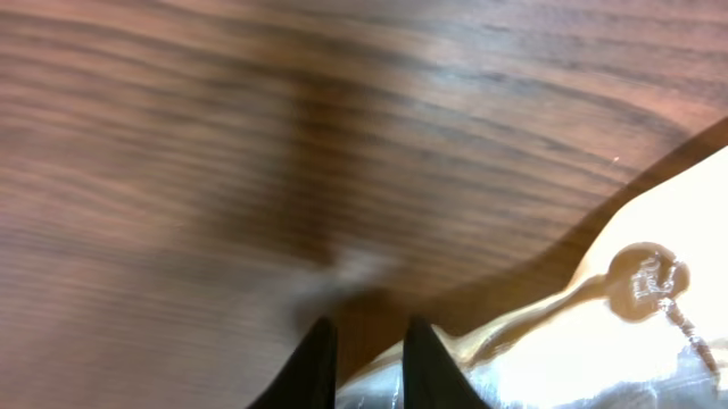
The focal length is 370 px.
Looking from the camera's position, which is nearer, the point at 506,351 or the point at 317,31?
the point at 317,31

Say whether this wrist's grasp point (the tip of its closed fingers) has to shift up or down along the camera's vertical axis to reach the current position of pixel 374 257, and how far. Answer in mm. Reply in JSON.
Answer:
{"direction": "up", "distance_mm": 19}

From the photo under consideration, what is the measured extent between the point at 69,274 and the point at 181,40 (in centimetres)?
7.7

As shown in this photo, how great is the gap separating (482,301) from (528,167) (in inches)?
1.65

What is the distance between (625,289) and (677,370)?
36mm

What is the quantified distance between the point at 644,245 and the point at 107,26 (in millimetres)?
157

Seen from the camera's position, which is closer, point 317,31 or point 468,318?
point 317,31

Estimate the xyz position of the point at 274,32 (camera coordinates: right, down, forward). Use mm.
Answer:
(-23, -43, 92)

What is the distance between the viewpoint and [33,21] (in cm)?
9.1

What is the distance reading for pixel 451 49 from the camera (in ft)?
0.305

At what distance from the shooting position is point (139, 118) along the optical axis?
9.8cm

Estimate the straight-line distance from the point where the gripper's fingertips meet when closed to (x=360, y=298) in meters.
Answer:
0.017

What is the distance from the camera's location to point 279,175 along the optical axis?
4.00 inches

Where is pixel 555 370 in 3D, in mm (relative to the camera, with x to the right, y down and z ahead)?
(60, 52, 115)

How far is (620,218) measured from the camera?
4.12 inches

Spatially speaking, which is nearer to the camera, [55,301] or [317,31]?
[317,31]

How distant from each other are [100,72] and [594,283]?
0.149m

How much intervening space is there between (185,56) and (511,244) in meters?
0.102

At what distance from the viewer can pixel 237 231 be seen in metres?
0.106

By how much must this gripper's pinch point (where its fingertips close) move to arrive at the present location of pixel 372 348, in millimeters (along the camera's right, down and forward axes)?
(3, 11, 21)

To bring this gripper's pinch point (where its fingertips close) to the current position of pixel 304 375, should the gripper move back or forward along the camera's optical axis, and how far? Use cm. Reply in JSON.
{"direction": "back", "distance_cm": 2.9}

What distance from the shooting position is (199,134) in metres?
0.099

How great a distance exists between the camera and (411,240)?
4.20 inches

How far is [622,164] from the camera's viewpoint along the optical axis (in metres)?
0.101

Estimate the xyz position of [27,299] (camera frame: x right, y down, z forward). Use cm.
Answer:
(-10.3, 2.9, 11.2)
